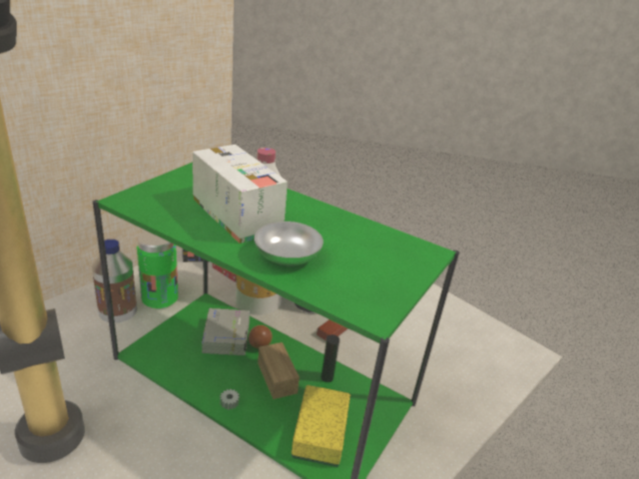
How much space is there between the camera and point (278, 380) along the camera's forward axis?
80.1 cm

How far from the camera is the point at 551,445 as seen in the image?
69.90 inches

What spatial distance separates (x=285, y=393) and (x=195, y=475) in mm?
179

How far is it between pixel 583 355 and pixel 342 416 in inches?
70.07

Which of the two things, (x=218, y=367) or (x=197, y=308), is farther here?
(x=197, y=308)

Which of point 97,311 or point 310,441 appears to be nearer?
point 310,441

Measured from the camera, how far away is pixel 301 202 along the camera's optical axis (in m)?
0.77

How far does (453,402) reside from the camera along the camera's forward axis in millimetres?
861

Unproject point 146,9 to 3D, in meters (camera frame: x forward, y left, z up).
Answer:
(1.170, 0.385, 0.511)

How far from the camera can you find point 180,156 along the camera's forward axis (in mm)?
1408

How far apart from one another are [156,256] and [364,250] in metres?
0.41

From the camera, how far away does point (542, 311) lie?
2408mm

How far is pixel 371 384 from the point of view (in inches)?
22.29

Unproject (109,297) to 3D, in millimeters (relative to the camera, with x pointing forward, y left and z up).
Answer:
(794, 317, -88)

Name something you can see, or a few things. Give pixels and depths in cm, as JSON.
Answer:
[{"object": "bowl", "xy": [288, 242], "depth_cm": 66.4}, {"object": "cylinder", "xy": [329, 358], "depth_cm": 82.9}, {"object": "sponge", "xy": [320, 426], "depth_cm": 73.4}, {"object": "bottle", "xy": [118, 283], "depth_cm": 89.5}]

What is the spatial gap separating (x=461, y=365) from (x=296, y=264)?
46.5 cm

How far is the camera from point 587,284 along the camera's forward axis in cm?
263.8
